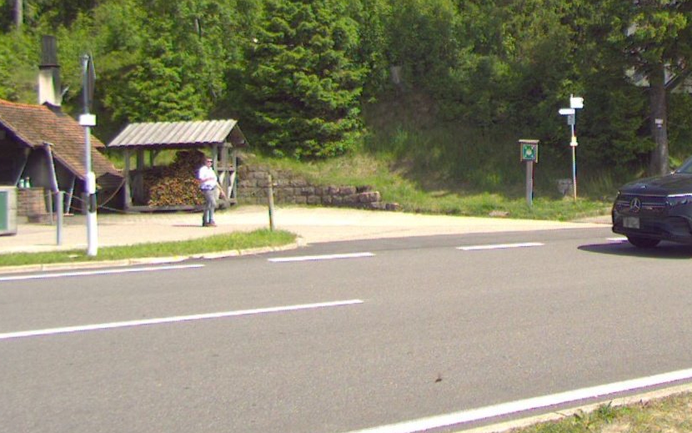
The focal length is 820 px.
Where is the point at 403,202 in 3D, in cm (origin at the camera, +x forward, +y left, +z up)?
(2621, -184, 44)

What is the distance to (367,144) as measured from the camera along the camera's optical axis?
98.0 ft

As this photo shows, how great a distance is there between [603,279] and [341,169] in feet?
68.4

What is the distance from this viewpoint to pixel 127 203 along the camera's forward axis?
27864 mm

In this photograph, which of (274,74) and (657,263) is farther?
(274,74)

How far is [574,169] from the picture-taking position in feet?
85.9

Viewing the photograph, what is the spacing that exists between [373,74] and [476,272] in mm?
22983

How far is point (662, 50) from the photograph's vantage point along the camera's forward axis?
78.0 feet

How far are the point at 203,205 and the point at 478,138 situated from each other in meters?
10.5

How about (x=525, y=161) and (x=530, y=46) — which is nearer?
(x=525, y=161)

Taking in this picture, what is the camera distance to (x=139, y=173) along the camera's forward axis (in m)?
28.9

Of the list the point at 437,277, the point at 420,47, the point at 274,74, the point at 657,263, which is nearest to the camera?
the point at 437,277

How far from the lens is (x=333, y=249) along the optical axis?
11.3m

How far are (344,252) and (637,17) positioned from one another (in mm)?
15540

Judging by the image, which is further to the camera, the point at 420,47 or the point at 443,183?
the point at 420,47

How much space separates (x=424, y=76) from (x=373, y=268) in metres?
22.4

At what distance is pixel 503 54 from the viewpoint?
34110mm

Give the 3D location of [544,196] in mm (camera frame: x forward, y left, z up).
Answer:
(24276, -5985, 549)

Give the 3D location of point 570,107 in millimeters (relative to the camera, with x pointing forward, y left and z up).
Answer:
(26359, -7441, 3458)

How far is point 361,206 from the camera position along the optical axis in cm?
2605

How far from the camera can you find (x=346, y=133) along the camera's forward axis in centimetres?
3009

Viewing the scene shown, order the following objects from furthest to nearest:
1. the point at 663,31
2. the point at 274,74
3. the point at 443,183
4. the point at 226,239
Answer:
the point at 274,74
the point at 443,183
the point at 663,31
the point at 226,239

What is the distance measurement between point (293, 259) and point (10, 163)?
21.3 meters
